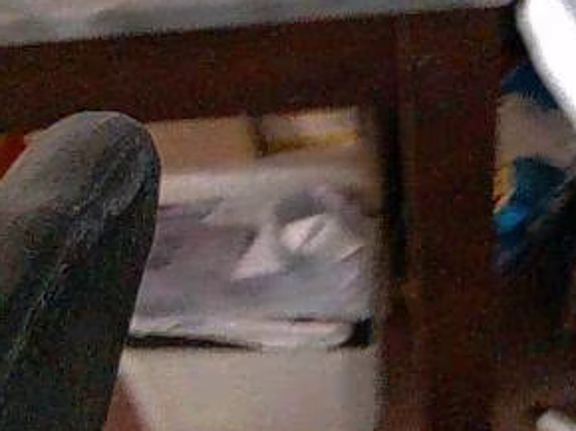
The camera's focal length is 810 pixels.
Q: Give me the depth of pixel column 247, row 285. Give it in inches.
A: 37.7in
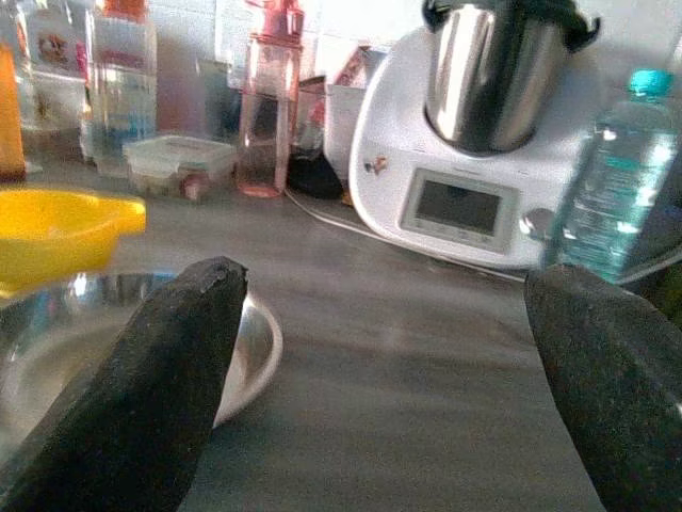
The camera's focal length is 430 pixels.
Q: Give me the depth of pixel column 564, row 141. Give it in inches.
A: 20.9in
